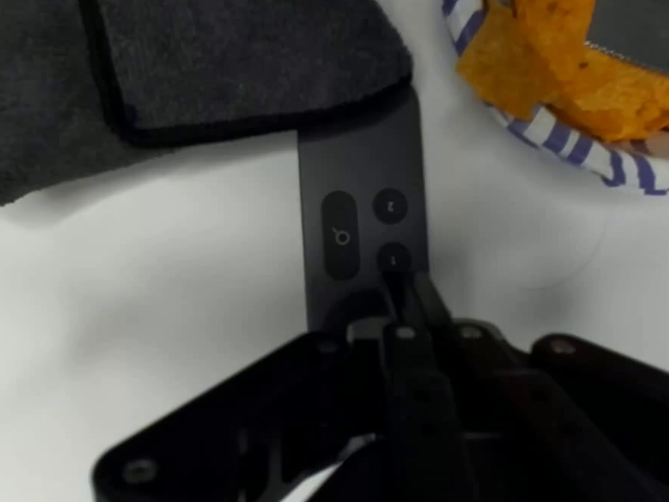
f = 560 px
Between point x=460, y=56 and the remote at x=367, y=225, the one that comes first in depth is point x=460, y=56.
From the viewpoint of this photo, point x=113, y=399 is 19.3 cm away.
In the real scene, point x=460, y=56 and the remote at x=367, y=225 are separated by 6.5 cm, point to point.
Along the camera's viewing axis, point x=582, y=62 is 20.5 cm out.
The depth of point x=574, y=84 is 20.6 cm.
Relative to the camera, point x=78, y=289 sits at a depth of 19.1 cm.
